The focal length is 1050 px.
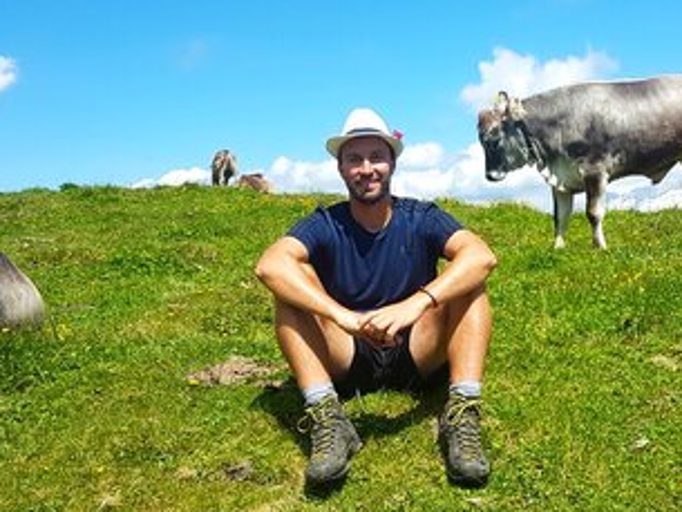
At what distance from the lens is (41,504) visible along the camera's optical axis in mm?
6866

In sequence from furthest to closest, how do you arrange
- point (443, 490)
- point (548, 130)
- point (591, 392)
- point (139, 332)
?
1. point (548, 130)
2. point (139, 332)
3. point (591, 392)
4. point (443, 490)

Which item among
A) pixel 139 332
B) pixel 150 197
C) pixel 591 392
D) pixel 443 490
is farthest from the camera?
pixel 150 197

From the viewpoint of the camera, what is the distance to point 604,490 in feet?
21.3

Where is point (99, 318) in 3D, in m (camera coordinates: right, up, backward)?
(-2.72, -0.71, -12.14)

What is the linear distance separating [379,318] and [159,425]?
214 cm

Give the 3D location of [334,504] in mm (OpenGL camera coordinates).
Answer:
(-38, -1528, -6482)

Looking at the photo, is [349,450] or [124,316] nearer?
[349,450]

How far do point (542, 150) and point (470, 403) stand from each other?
9.60 m

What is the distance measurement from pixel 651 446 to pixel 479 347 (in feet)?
4.58

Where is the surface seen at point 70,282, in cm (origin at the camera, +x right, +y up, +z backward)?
(-382, -38, -1526)

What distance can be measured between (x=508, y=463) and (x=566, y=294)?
15.1ft

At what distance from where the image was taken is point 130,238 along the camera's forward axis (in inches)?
784

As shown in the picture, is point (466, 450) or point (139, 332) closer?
point (466, 450)

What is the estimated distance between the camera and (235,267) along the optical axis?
16.2 meters

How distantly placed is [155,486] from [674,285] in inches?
250

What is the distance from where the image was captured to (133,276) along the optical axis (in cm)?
1552

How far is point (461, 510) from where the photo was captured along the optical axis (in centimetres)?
624

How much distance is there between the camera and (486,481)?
6.57 meters

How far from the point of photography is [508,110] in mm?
15783

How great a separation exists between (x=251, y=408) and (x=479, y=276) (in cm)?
217

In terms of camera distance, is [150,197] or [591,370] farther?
[150,197]

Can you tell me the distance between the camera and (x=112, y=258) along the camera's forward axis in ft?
54.6
